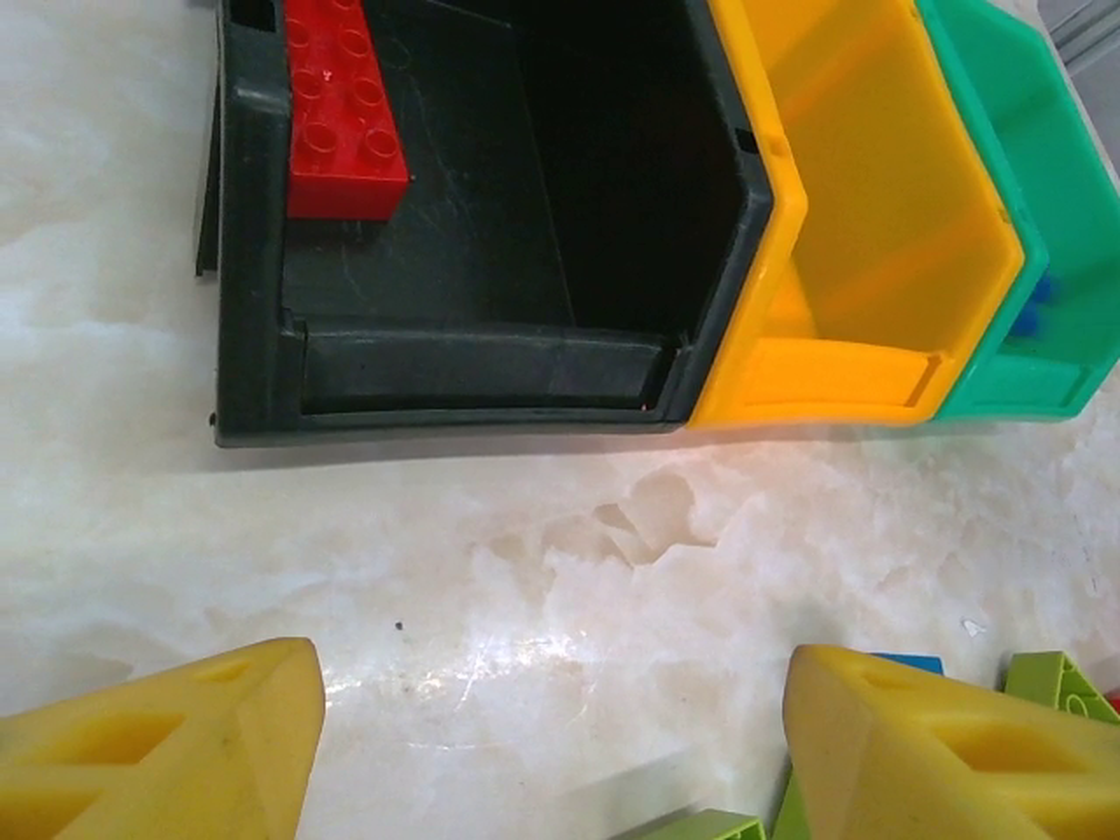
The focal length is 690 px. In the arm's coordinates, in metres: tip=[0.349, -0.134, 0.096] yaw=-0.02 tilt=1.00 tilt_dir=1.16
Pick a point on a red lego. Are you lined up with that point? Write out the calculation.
Red lego: at (347, 174)
Spot straight below the gripper: (372, 703)
Offset right in the image ≈ -0.030 m
Offset up in the image ≈ 0.125 m
Image right, in the arm's axes = (cos(yaw), sin(yaw)) = (cos(-0.02), sin(-0.02)) = (1.000, -0.020)
Image up, in the arm's axes = (-sin(yaw), cos(yaw)) = (0.020, 1.000)
Move = offset right × image right + offset up × image up = -0.030 × (1.000, -0.020) + 0.125 × (0.020, 1.000) = (-0.028, 0.126) m
Target = tip + move = (0.349, -0.134) + (-0.028, 0.126) = (0.321, -0.008) m
Length of the move = √((-0.028)² + 0.126²) = 0.129 m
Lined up (within 0.02 m)? 0.129 ≥ 0.02, so no
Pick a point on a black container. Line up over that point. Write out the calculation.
Black container: at (550, 284)
Spot straight below the gripper: (372, 703)
Offset right in the image ≈ 0.040 m
Offset up in the image ≈ 0.128 m
Image right, in the arm's axes = (cos(yaw), sin(yaw)) = (cos(-0.02), sin(-0.02)) = (1.000, -0.020)
Image up, in the arm's axes = (-sin(yaw), cos(yaw)) = (0.020, 1.000)
Move = offset right × image right + offset up × image up = 0.040 × (1.000, -0.020) + 0.128 × (0.020, 1.000) = (0.043, 0.127) m
Target = tip + move = (0.349, -0.134) + (0.043, 0.127) = (0.392, -0.007) m
Length of the move = √(0.043² + 0.127²) = 0.134 m
Lined up before the move (within 0.02 m)? 0.134 ≥ 0.02, so no
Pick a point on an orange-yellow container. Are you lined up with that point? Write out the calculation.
Orange-yellow container: at (858, 328)
Spot straight below the gripper: (372, 703)
Offset right in the image ≈ 0.169 m
Offset up in the image ≈ 0.142 m
Image right, in the arm's axes = (cos(yaw), sin(yaw)) = (cos(-0.02), sin(-0.02)) = (1.000, -0.020)
Image up, in the arm's axes = (-sin(yaw), cos(yaw)) = (0.020, 1.000)
Move = offset right × image right + offset up × image up = 0.169 × (1.000, -0.020) + 0.142 × (0.020, 1.000) = (0.172, 0.139) m
Target = tip + move = (0.349, -0.134) + (0.172, 0.139) = (0.521, 0.005) m
Length of the move = √(0.172² + 0.139²) = 0.221 m
Lined up (within 0.02 m)? 0.221 ≥ 0.02, so no
